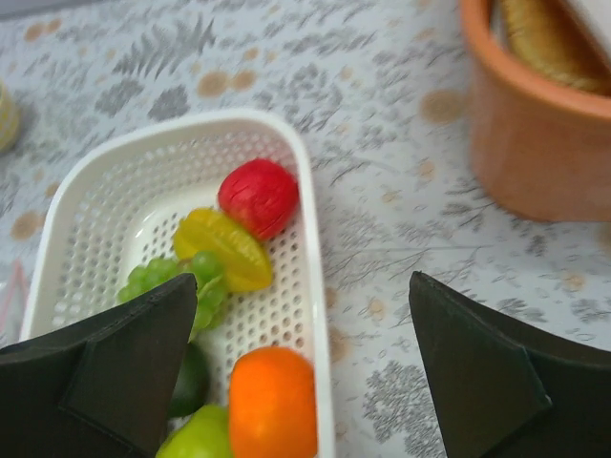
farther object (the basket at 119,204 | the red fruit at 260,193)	the basket
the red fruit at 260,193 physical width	0.06 m
